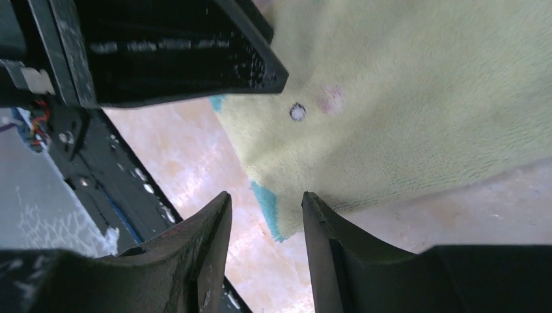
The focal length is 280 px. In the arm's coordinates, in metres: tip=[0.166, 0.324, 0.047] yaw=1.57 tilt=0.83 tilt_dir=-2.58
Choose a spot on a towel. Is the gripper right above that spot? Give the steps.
Towel: at (409, 112)
Spot straight below the gripper: (288, 186)
Gap right in the picture ≈ 0.062 m
Gap up in the picture ≈ 0.045 m
Picture right, in the arm's axes = (cos(yaw), sin(yaw)) = (cos(1.57), sin(1.57)) = (0.001, 1.000)
Picture up, in the arm's axes = (-sin(yaw), cos(yaw)) = (-1.000, 0.001)
Move = gap right × picture right + gap up × picture up = 0.062 × (0.001, 1.000) + 0.045 × (-1.000, 0.001) = (-0.045, 0.062) m
Target = tip + move = (0.166, 0.324) + (-0.045, 0.062) = (0.121, 0.386) m
Length of the move = √((-0.045)² + 0.062²) = 0.077 m
Lined up (within 0.02 m)? 0.077 ≥ 0.02, so no
